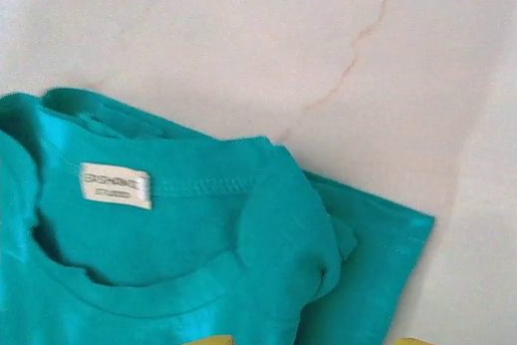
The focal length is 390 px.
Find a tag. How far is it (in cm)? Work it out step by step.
Position in the image: (115, 186)
Edges: (113, 203), (119, 166)
Apparent size = √((119 - 113)² + (203 - 166)²) = 37 px
True size ≈ 1.7 cm
Distance from the camera = focal length × true size / apparent size = 390 × 1.7 / 37 = 17.9 cm
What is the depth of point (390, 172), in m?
0.161
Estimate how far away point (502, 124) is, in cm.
14.7
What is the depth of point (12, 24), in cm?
26.0
